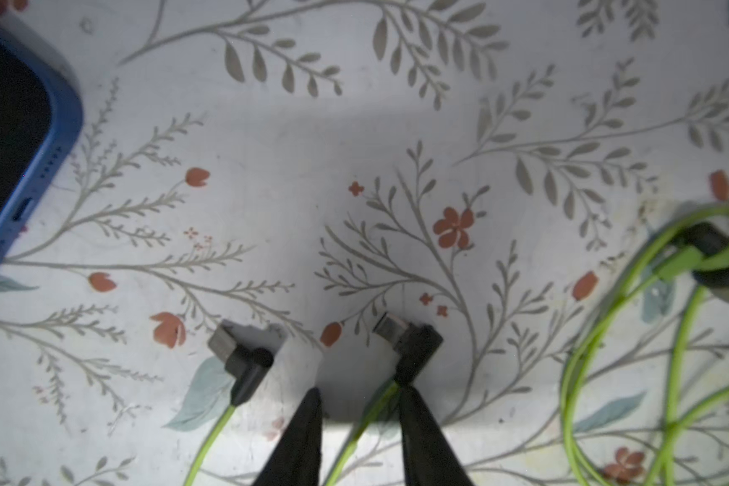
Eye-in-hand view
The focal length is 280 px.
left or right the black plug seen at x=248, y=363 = left
